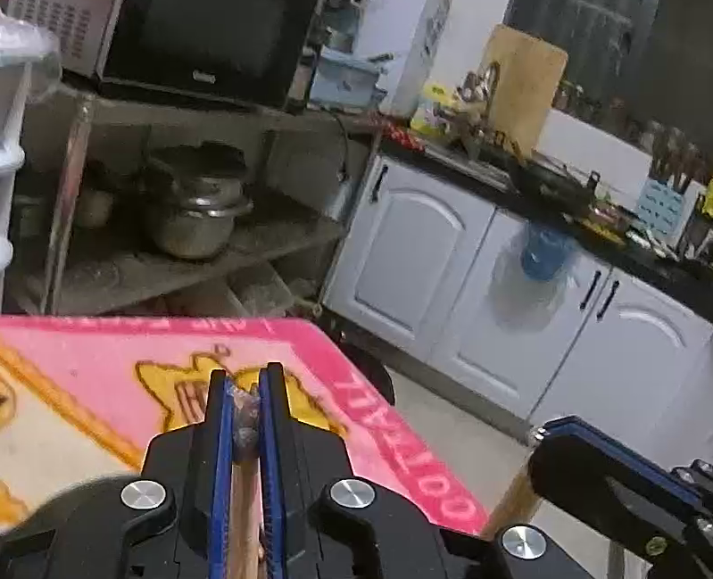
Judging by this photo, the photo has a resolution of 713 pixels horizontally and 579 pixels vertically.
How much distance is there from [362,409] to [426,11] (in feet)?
5.613

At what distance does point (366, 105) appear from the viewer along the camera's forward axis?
1.675 m

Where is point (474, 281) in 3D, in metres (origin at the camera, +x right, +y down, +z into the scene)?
(0.378, -0.023, 1.732)

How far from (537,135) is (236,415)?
2.124 m

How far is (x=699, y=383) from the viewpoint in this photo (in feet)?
4.903

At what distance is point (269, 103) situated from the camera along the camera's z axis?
3.167ft

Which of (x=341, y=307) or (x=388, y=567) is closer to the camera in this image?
(x=388, y=567)

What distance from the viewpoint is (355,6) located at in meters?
1.553

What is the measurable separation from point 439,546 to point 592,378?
1768mm

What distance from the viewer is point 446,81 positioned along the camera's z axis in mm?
2130

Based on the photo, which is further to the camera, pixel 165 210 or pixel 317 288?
pixel 317 288

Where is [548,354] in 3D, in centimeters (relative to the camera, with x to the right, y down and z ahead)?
(62.4, 21.0, 169.2)

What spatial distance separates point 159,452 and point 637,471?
10.7cm

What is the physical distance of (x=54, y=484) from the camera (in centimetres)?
38.3

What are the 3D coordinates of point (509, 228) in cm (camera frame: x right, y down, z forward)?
(47.7, -17.8, 164.3)

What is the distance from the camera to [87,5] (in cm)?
67.0

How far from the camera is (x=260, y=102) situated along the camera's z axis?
94.8 cm

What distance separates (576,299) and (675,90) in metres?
1.092

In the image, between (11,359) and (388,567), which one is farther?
(11,359)

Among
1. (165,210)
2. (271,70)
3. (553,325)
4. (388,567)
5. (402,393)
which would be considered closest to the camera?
(388,567)

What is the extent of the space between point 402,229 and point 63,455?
1.464m

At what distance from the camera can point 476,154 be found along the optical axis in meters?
1.992

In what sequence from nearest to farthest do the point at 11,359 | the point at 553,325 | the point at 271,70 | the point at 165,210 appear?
the point at 11,359
the point at 271,70
the point at 165,210
the point at 553,325
